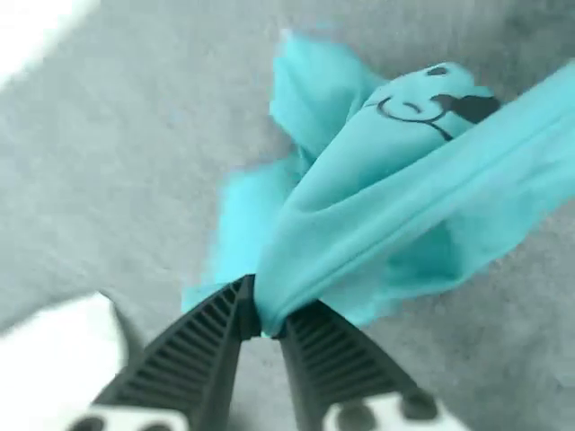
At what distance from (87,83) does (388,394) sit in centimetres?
29.7

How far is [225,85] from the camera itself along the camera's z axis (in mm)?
278

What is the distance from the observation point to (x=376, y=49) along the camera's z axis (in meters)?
0.26

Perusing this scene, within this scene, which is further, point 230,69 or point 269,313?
point 230,69

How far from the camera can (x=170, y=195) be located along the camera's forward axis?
289 mm

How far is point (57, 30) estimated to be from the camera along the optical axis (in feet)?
0.98

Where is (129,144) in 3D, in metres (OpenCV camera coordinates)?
(-0.107, -0.049, 0.292)

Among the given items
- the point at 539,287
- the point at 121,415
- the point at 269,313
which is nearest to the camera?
the point at 121,415

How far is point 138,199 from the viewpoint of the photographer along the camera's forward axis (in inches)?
11.54

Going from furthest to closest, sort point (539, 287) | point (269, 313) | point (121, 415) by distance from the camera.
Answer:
1. point (539, 287)
2. point (269, 313)
3. point (121, 415)

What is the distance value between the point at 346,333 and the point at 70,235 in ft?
0.87

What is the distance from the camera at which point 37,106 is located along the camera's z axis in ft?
0.99

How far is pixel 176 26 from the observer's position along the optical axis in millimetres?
282

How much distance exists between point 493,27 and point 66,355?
0.36 m

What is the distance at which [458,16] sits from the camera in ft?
0.83

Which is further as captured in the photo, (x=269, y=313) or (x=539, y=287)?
(x=539, y=287)

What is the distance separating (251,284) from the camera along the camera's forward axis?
13.1 cm

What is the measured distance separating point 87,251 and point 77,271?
17mm

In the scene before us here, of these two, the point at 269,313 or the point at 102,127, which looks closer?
the point at 269,313

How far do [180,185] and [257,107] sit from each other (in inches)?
3.01

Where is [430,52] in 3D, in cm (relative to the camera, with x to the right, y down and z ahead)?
(9.4, -10.0, 25.6)

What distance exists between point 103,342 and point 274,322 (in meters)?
0.21

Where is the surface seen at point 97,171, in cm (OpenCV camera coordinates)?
(-13.2, -3.0, 29.8)
